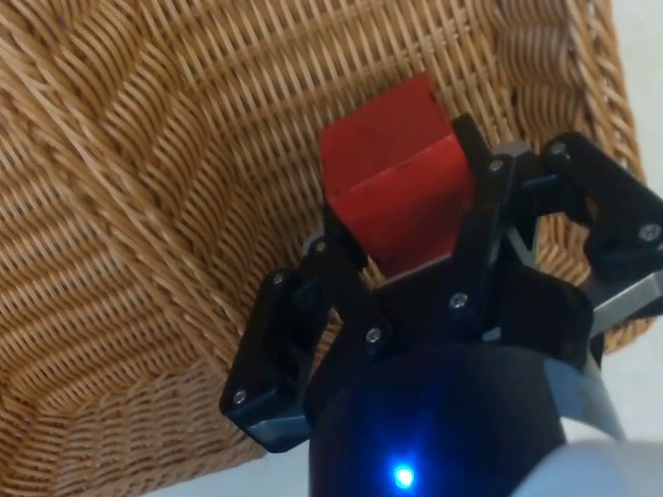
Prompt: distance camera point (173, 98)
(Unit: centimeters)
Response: Approx. 27.1 centimeters

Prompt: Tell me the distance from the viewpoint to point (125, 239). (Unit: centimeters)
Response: Approx. 26.2 centimeters

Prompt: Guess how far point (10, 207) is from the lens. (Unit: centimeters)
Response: Approx. 31.9 centimeters

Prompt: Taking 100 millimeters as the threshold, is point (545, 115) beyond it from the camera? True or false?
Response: True

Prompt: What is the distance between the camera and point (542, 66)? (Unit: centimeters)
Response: Approx. 24.9 centimeters

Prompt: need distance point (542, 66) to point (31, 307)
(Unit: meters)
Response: Approx. 0.290 meters

